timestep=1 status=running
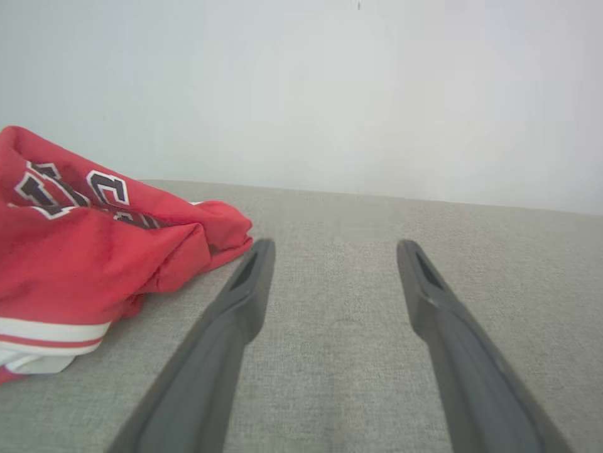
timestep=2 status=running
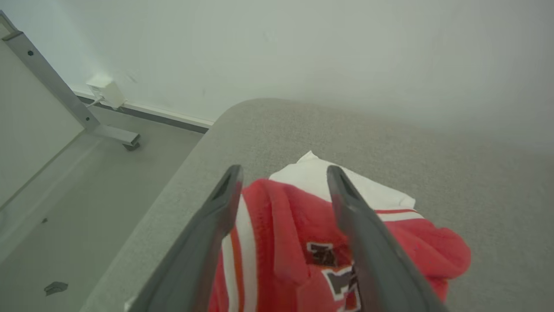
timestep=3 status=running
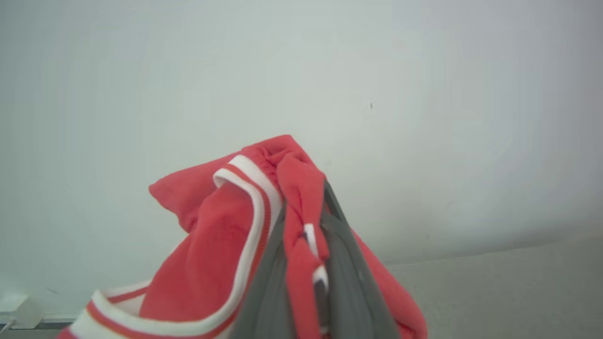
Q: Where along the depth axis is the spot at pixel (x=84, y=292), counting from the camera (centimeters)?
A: 54 cm from the camera.
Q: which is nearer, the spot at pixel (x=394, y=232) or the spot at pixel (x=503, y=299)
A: Closer: the spot at pixel (x=503, y=299)
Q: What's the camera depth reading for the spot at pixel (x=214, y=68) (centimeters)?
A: 36 cm, roughly.
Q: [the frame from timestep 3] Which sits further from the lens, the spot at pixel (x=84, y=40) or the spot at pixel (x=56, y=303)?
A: That's the spot at pixel (x=56, y=303).
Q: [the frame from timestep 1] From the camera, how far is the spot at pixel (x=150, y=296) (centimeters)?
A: About 24 cm from the camera.
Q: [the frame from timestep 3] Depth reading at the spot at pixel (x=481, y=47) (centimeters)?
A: The spot at pixel (x=481, y=47) sits about 37 cm away.
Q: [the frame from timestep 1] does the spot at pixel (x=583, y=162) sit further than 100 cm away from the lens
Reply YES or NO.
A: NO
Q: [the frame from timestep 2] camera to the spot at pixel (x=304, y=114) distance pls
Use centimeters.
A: 32 cm, roughly.
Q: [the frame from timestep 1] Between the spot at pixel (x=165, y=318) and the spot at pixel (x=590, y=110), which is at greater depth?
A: The spot at pixel (x=590, y=110) is farther.
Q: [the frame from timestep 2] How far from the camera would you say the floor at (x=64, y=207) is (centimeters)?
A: The camera is 57 cm from the floor at (x=64, y=207).
